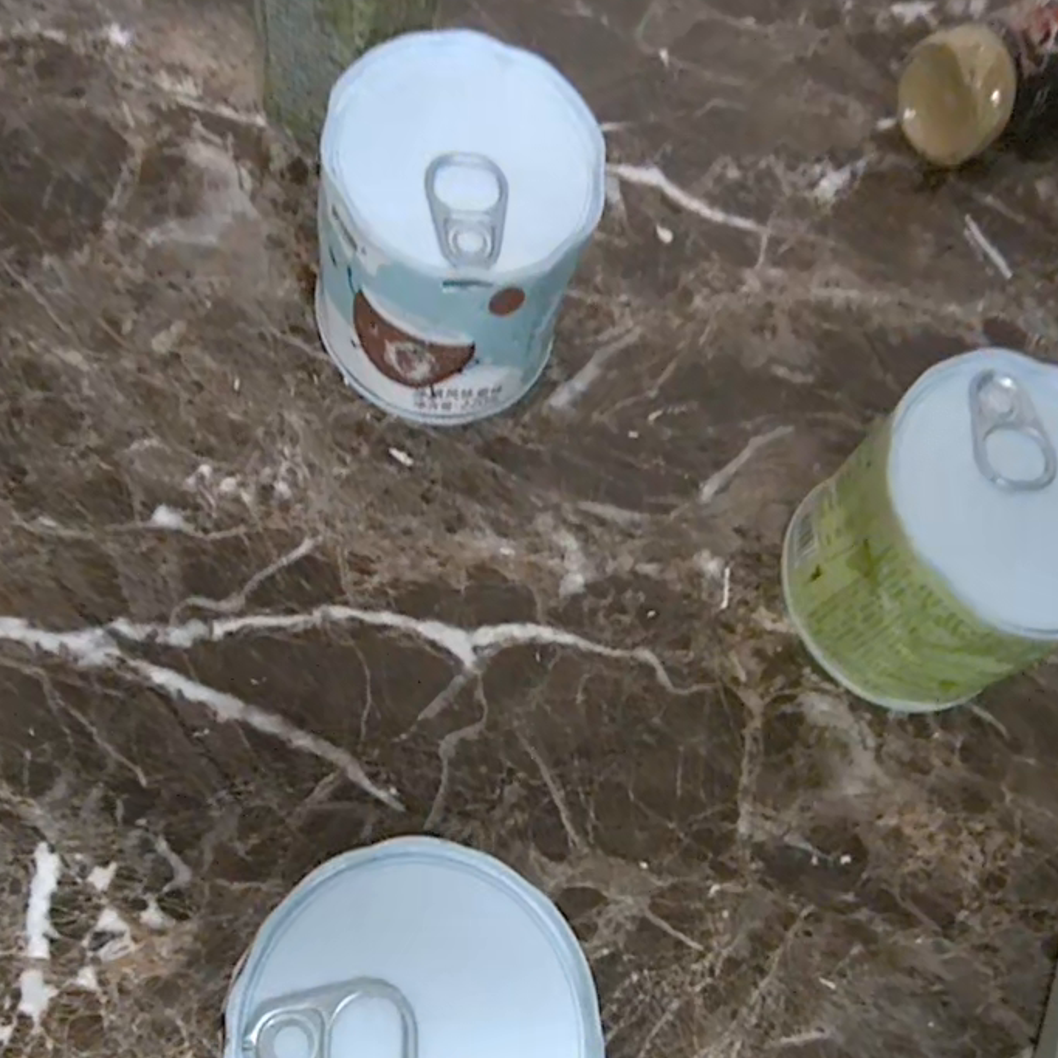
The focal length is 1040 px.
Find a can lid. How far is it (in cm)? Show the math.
Pixel: (414, 1035)
Opposite edges: (226, 1051), (601, 1051)
Size in pixels = 601 - 226 = 375 px
Actual size ≈ 7.3 cm
Distance from the camera = focal length * actual size / size in pixels = 1040 * 7.3 / 375 = 20.2 cm
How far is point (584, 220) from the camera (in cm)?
26.8
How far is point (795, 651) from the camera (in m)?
0.309
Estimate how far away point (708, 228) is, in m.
0.352
